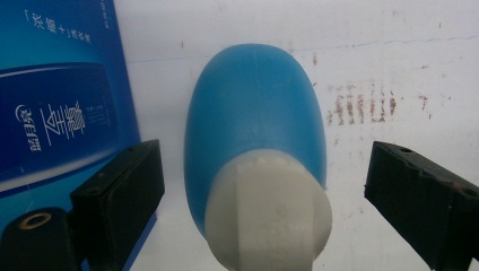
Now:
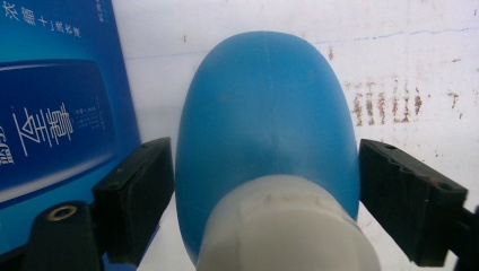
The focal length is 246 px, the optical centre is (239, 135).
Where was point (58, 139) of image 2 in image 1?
[73, 132]
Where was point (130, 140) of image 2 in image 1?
[131, 137]
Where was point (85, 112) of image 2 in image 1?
[94, 109]
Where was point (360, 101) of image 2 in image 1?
[342, 102]
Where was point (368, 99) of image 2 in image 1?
[349, 101]
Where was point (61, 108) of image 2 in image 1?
[76, 106]
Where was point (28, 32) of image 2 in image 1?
[51, 39]
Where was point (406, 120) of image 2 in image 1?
[382, 120]
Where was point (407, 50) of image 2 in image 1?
[382, 57]
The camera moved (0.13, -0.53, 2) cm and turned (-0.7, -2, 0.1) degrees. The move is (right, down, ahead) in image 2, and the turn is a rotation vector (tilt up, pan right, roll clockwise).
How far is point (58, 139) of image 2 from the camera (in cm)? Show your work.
In image 1: (73, 132)
Lens distortion: small
Corrected for the turn = (73, 132) rotated by (0.7, 2, -0.1) degrees = (85, 129)
Shift in x = 85 − 58 = 27 px
Pixels from centre = 85 − 239 = -154 px
Depth = (focal length × move right − pixels from centre × move ahead) ÷ shift = (246 × 0.13 − (-154) × 2) ÷ 27 = (31.98 − (-308)) ÷ 27 = 339.98 ÷ 27 = 12.6 cm
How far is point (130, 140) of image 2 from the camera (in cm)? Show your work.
In image 1: (131, 137)
Lens distortion: small
Corrected for the turn = (131, 137) rotated by (0.7, 2, -0.1) degrees = (141, 134)
Shift in x = 141 − 130 = 11 px
Pixels from centre = 141 − 239 = -98 px
Depth = (focal length × move right − pixels from centre × move ahead) ÷ shift = (246 × 0.13 − (-98) × 2) ÷ 11 = (31.98 − (-196)) ÷ 11 = 227.98 ÷ 11 = 20.7 cm
